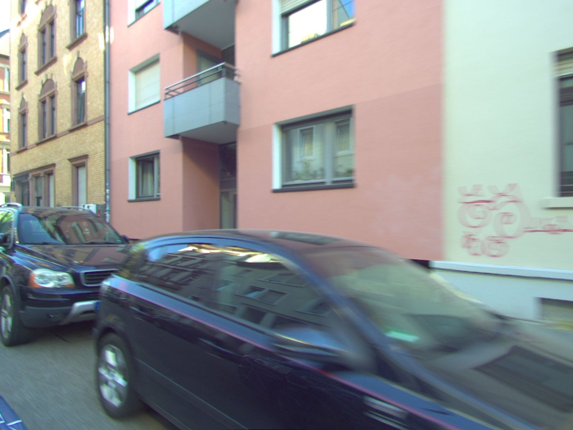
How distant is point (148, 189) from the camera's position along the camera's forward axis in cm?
1188

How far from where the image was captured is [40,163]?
1635 cm

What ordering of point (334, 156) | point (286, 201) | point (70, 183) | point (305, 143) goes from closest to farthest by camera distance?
1. point (334, 156)
2. point (286, 201)
3. point (305, 143)
4. point (70, 183)

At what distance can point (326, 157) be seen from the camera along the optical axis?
7229 millimetres

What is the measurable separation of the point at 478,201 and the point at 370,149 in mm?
1786

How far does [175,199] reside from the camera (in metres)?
9.48

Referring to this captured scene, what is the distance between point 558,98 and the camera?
456 centimetres

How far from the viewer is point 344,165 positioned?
22.8ft

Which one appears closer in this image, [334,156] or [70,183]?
[334,156]

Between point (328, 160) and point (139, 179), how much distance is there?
23.0 feet

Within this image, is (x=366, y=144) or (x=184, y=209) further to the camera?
(x=184, y=209)

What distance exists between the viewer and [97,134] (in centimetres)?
1266

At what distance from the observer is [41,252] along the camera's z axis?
4371 mm

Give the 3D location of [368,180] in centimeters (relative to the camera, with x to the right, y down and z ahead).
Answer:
(136, -55, 601)

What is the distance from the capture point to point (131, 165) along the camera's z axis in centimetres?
1115

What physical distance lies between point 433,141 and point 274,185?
3124 millimetres

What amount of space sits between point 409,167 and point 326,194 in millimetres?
1535

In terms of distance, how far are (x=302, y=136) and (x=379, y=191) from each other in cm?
251

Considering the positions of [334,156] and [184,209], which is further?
[184,209]

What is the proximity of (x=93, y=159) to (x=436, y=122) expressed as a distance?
1198 cm

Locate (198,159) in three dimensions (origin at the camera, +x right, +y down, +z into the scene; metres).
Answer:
(-2.41, -1.47, 9.66)

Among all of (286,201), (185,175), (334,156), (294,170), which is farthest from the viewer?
(185,175)

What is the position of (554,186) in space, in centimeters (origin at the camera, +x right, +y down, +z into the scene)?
(328, -34, 455)
